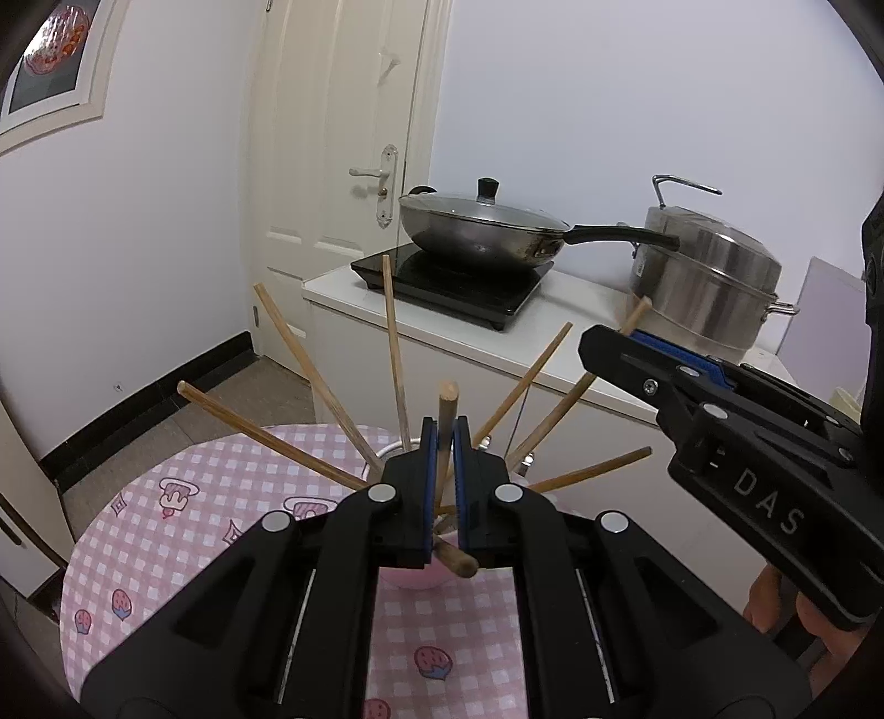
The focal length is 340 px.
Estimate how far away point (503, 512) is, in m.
0.074
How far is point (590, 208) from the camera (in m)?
0.725
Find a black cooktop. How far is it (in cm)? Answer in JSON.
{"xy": [486, 298], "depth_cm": 49.2}
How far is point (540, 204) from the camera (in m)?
0.776
